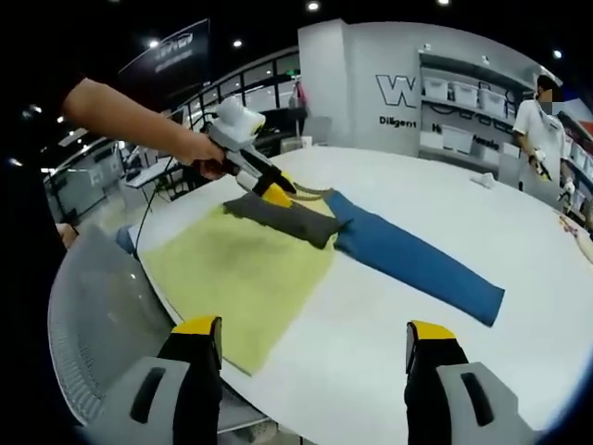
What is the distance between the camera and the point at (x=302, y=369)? 166 millimeters
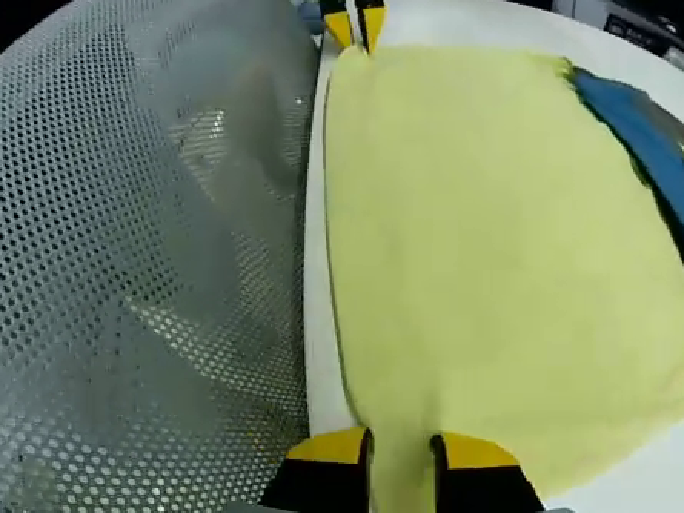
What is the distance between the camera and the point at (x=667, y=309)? 120 millimeters
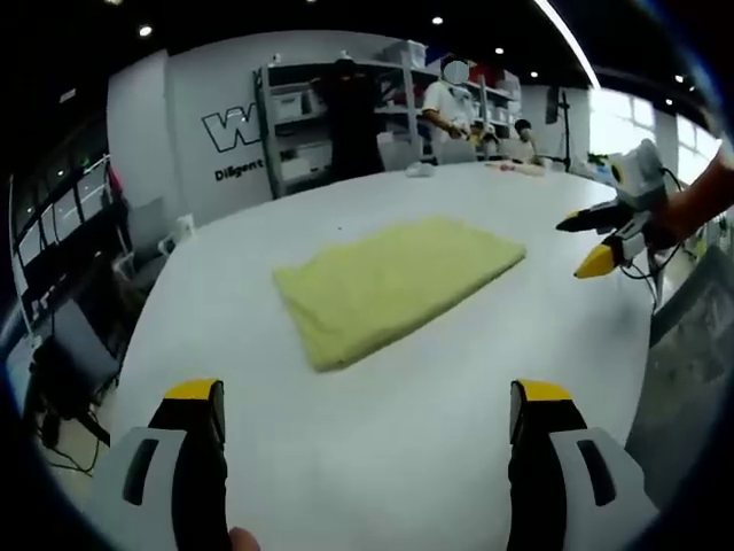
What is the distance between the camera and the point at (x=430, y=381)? 191 millimeters
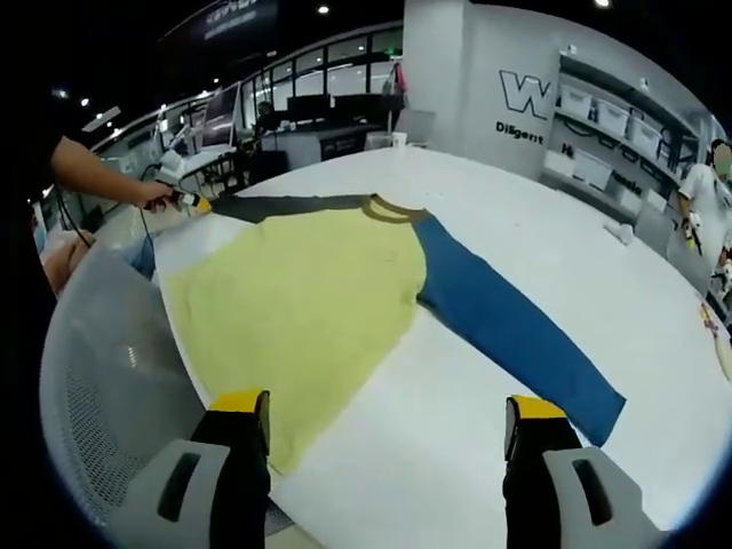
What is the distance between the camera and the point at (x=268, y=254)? 355 millimeters
